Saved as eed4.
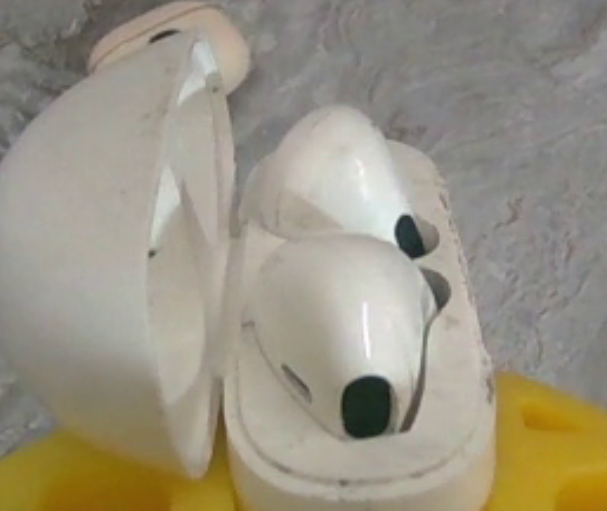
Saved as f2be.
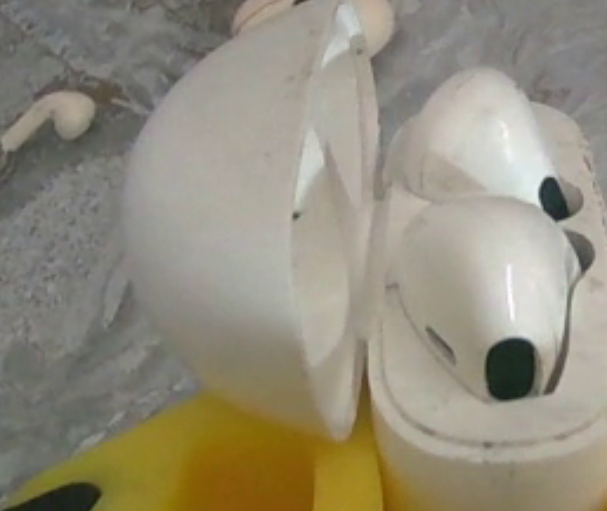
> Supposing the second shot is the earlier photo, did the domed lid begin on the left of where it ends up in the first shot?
no
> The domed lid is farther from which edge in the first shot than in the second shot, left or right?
right
